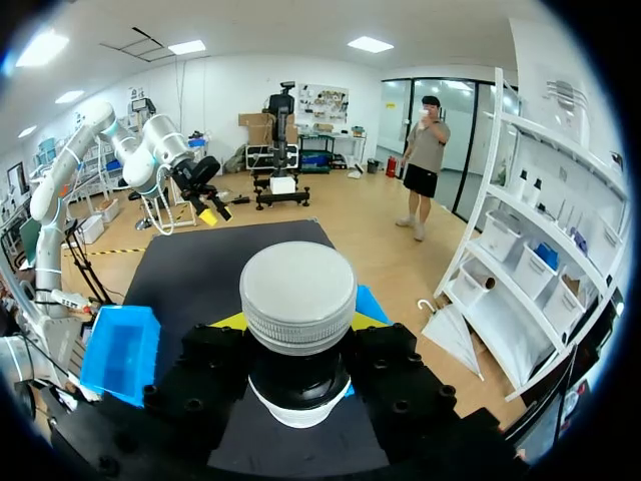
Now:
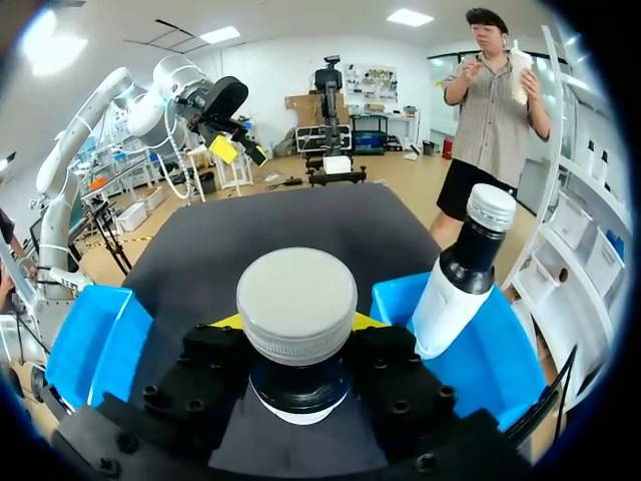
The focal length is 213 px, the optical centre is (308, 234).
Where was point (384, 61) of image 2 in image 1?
[338, 83]
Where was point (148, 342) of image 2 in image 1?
[159, 341]
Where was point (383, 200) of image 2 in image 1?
[312, 235]
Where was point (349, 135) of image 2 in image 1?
[296, 154]
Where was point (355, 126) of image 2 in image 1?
[302, 146]
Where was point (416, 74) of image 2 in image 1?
[368, 96]
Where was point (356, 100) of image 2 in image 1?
[306, 120]
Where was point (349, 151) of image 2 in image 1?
[295, 170]
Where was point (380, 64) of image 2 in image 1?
[333, 86]
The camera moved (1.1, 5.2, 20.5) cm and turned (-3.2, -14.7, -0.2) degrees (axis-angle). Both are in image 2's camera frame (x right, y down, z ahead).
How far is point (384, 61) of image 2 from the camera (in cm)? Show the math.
Match in image 1: (338, 83)
Lens distortion: too large to triangulate
Estimated depth ≈ 303.2 cm
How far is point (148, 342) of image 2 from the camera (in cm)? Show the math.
Match in image 1: (159, 341)
Lens distortion: too large to triangulate
Estimated depth ≈ 23.0 cm
